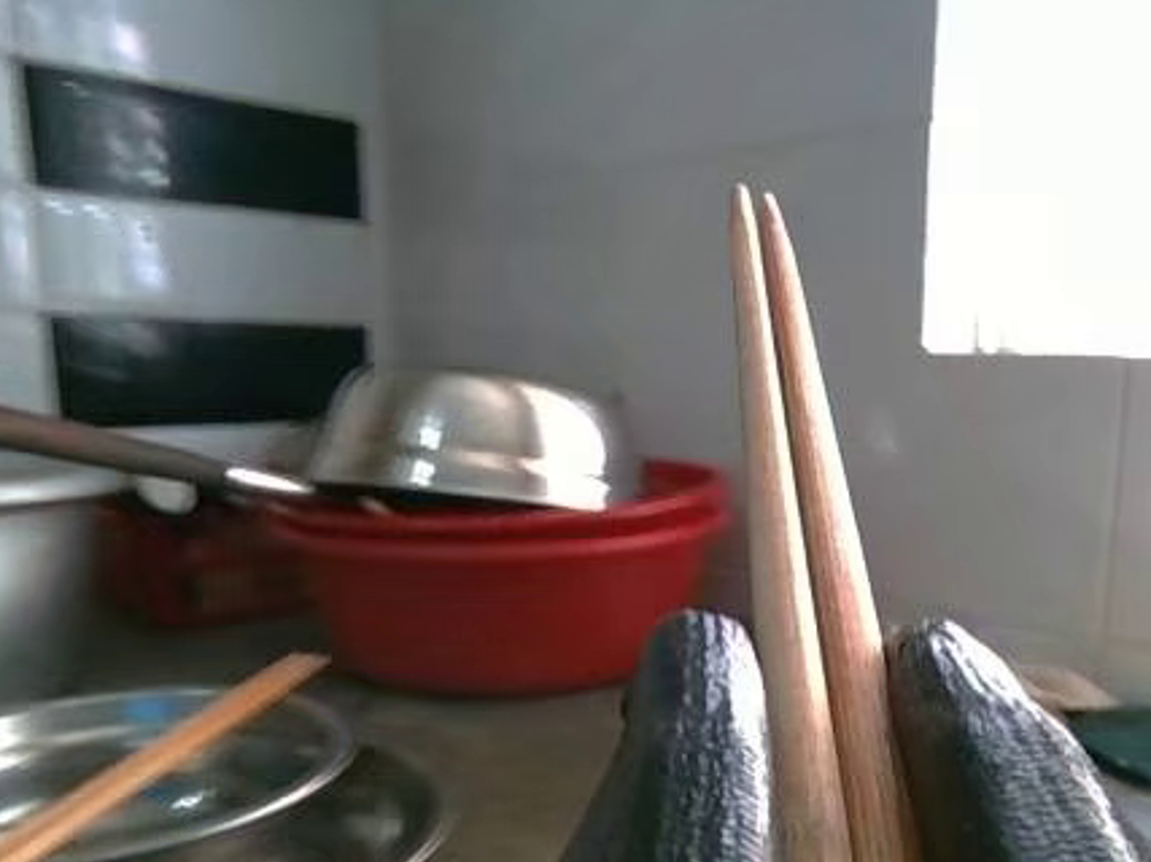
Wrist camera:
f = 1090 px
In the real world, the longest dimension of the steel bowl at (405, 432) is about 18.0 cm.
Measured in 3D, the distance from the plate at (370, 831) to the steel bowl at (405, 432) is 29.1 cm.
Between the plate at (370, 831) and the steel bowl at (405, 432), the lens is nearest to the plate.
